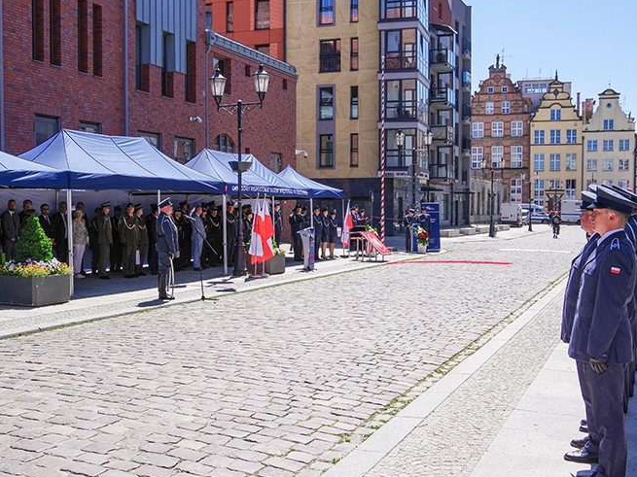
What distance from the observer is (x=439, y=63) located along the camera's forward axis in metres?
56.2

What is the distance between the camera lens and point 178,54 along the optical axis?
27.0m

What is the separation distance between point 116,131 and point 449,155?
4236 centimetres

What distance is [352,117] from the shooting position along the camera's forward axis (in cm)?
4816

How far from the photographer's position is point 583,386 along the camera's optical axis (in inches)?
190

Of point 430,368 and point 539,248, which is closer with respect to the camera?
point 430,368

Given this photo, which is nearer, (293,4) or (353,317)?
(353,317)

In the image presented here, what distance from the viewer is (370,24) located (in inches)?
1866

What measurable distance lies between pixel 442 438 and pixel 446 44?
186ft

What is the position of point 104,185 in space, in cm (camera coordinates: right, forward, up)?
(-448, 1521, 112)

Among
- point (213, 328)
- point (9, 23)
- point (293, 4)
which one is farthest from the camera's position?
point (293, 4)

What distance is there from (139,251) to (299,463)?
16421 mm

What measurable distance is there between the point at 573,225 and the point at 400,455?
75.0 meters

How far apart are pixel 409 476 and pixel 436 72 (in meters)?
55.5

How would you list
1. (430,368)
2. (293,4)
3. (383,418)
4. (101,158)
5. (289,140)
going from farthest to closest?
(293,4) > (289,140) > (101,158) > (430,368) > (383,418)

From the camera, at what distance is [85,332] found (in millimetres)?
10545

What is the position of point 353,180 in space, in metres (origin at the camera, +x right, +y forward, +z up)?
(2.28, 47.96, 3.81)

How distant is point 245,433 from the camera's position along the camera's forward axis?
5.75 metres

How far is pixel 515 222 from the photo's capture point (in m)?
71.1

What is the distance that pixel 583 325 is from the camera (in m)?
4.54

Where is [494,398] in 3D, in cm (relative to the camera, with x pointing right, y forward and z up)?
(165, 688, -151)

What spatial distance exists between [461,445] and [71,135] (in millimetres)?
13565

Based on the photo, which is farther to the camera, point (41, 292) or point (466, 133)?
point (466, 133)
